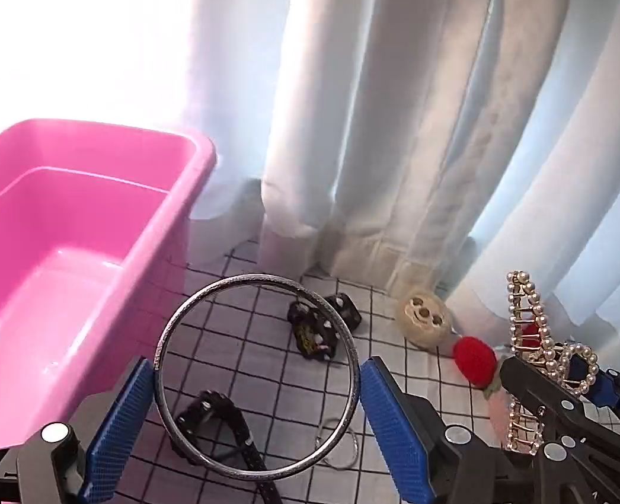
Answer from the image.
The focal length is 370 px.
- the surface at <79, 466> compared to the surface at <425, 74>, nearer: The surface at <79, 466>.
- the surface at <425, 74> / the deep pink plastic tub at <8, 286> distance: 497 millimetres.
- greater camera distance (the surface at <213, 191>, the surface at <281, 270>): The surface at <281, 270>.
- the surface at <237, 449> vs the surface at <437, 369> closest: The surface at <237, 449>.
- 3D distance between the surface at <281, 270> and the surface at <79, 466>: 396 millimetres.
